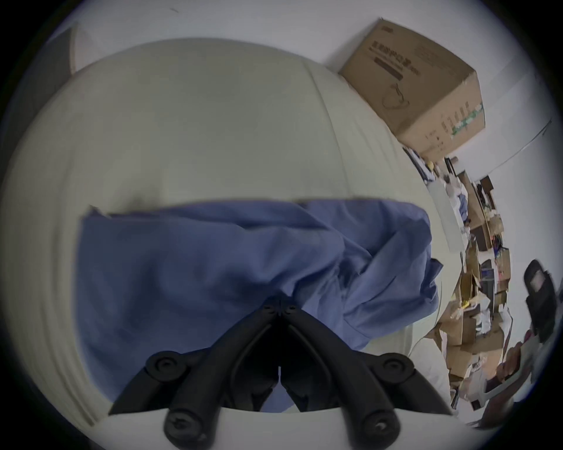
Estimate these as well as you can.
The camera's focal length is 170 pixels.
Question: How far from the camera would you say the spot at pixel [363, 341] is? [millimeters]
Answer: Maybe 143mm.

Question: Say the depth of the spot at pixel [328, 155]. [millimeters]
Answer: I'd say 219mm.

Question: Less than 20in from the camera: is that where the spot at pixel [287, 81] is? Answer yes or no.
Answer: Yes

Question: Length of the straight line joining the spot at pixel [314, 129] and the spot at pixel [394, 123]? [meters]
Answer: Close to 0.515m.

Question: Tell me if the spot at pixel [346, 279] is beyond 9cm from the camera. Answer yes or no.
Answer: Yes

